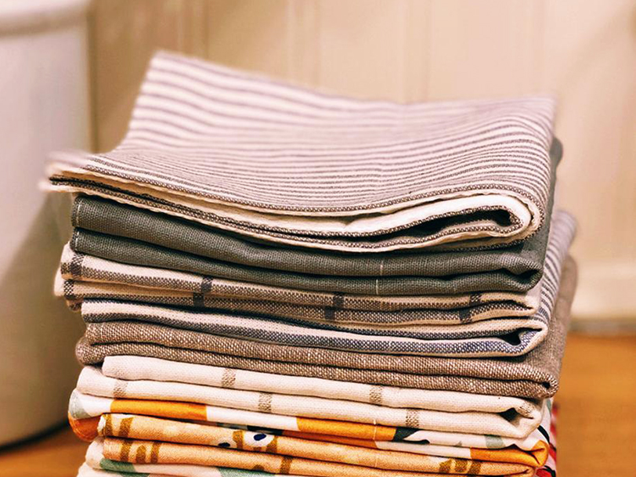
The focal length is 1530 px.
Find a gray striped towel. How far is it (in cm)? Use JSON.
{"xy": [325, 162], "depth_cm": 47.1}
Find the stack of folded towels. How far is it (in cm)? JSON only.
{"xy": [317, 355], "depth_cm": 43.5}
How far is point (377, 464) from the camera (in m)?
0.44
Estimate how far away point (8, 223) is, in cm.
53.3
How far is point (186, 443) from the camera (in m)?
0.45
